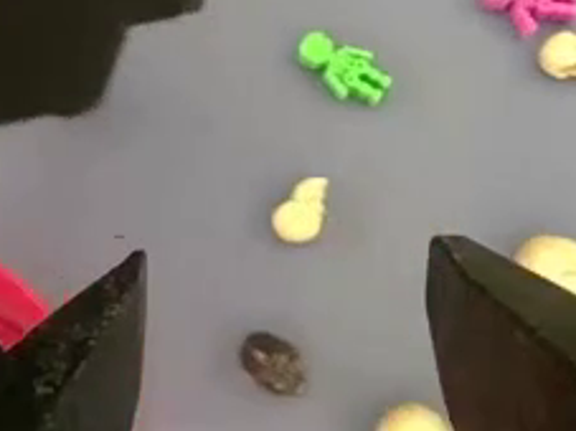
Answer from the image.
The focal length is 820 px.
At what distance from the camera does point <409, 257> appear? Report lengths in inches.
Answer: 11.6
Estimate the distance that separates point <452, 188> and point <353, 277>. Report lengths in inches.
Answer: 1.9
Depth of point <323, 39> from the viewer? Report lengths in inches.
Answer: 11.7
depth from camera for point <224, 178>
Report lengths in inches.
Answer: 11.7
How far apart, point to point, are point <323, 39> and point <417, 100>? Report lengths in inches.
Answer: 1.6
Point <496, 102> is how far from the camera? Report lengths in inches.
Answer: 12.0
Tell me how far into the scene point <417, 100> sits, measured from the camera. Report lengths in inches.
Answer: 12.0
